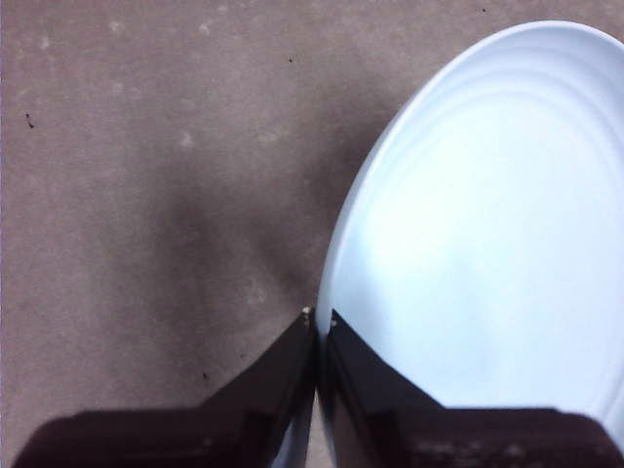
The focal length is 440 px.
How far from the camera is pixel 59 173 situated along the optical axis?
0.368 meters

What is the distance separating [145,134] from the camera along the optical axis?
1.279 ft

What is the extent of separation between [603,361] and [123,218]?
33.6cm

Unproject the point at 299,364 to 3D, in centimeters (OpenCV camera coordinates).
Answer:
(-0.4, 2.8, 9.7)

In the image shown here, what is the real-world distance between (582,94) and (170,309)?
11.56 inches

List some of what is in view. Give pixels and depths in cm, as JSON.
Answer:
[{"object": "plate", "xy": [487, 245], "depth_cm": 17.8}]

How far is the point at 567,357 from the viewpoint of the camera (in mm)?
200

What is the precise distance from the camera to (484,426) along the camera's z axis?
0.054 metres

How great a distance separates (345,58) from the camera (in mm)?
445

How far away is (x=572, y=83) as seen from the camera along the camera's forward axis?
6.99 inches

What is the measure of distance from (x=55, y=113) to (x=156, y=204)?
5.00 inches

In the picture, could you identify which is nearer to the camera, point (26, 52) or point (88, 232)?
point (88, 232)

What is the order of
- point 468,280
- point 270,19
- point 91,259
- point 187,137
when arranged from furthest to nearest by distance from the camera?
point 270,19 > point 187,137 > point 91,259 > point 468,280

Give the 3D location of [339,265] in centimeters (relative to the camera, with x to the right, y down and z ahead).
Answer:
(0.5, 0.8, 11.7)

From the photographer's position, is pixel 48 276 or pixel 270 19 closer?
pixel 48 276

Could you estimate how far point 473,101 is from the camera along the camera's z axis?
0.164 m

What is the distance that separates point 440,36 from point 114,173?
0.351 metres

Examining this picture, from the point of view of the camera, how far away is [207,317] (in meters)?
0.338
